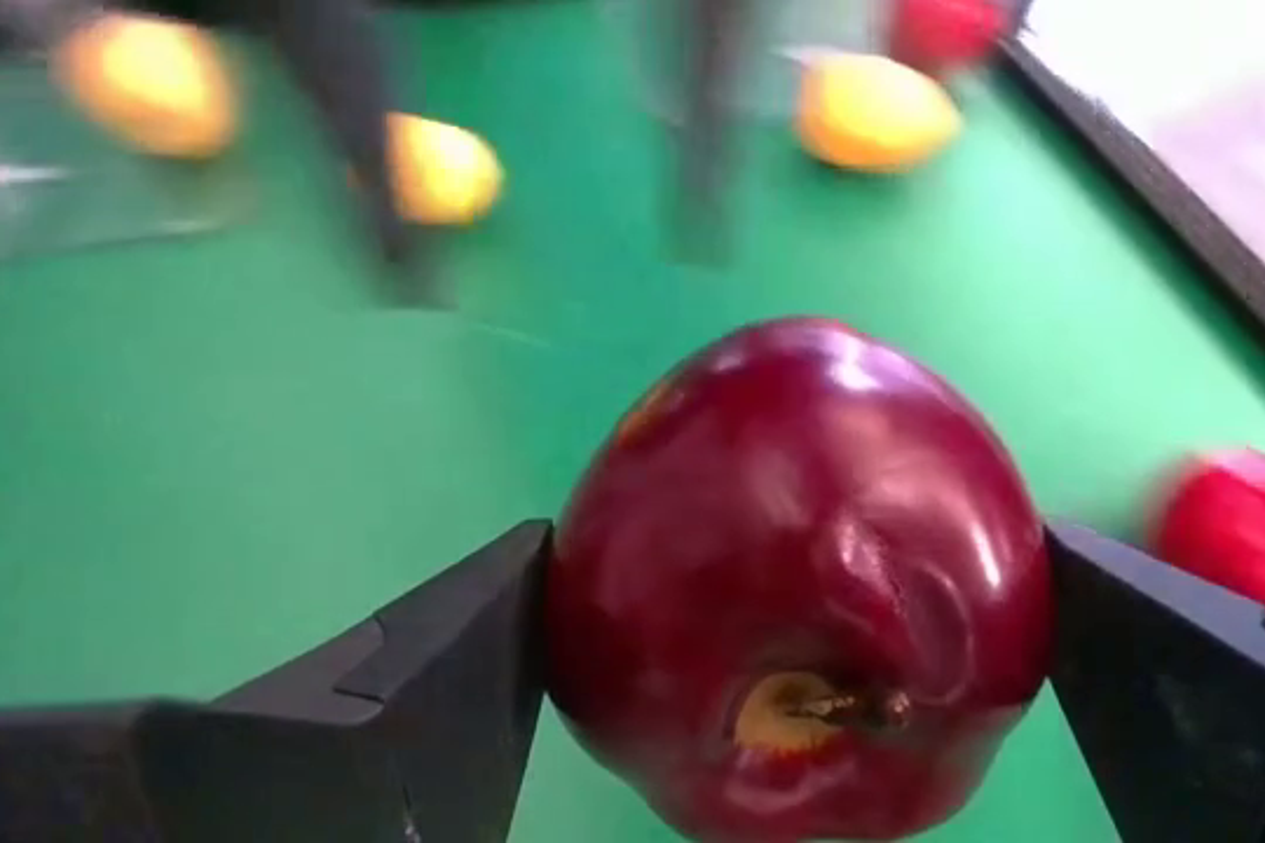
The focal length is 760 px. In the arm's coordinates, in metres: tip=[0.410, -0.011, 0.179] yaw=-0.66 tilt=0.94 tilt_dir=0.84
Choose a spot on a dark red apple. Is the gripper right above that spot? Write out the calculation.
Dark red apple: pixel (797, 574)
Going straight down, the gripper lands at: (811, 549)
Offset right in the image ~ -0.007 m
Offset up in the image ~ -0.013 m
Image right, in the arm's axes = (cos(yaw), sin(yaw)) = (cos(-0.66), sin(-0.66)) = (0.790, -0.613)
Image up, in the arm's axes = (-sin(yaw), cos(yaw)) = (0.613, 0.790)
Move = offset right * image right + offset up * image up = -0.007 * (0.790, -0.613) + (-0.013) * (0.613, 0.790) = (-0.013, -0.006) m
Goal = tip + move = (0.410, -0.011) + (-0.013, -0.006) = (0.397, -0.017) m
Distance to move = sqrt((-0.013)**2 + (-0.006)**2) = 0.014 m
Lined up (within 0.02 m)? 0.014 < 0.02, so yes
